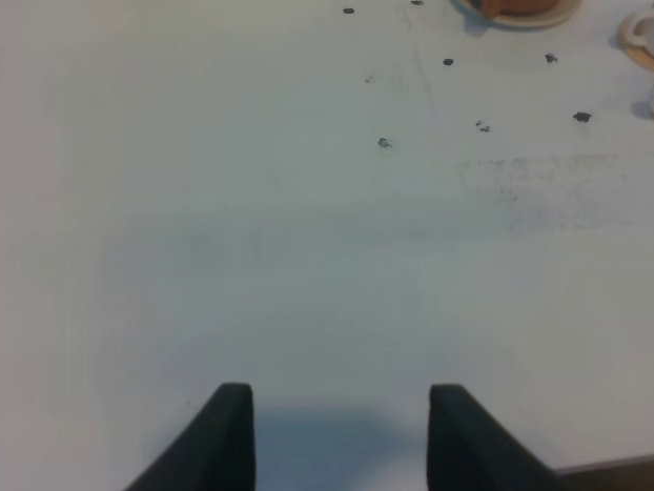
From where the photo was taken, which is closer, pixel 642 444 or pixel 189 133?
pixel 642 444

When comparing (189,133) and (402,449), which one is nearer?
(402,449)

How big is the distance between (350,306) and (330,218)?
0.208 feet

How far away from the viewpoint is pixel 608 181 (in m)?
0.413

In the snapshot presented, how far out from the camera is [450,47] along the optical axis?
0.491 metres

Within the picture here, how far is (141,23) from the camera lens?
50.1cm

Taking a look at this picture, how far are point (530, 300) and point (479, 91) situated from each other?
0.175m

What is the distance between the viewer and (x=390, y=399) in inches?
12.61

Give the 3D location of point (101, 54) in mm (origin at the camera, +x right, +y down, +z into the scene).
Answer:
(-168, -142, 477)

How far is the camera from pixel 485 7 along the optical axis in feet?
1.664

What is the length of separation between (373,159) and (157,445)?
0.220 metres

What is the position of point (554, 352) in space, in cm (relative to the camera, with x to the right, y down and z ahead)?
(11.9, 5.6, 33.8)

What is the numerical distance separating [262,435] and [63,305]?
0.132 m

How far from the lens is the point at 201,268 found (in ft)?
1.191

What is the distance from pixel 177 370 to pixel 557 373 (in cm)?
19.4

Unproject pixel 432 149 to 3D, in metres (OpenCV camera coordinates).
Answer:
(0.070, -0.064, 0.426)

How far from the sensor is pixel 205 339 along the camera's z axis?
0.337 meters

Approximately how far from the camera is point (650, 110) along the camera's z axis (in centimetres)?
45.3

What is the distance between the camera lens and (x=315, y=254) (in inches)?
14.60

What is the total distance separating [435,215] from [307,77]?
0.499ft
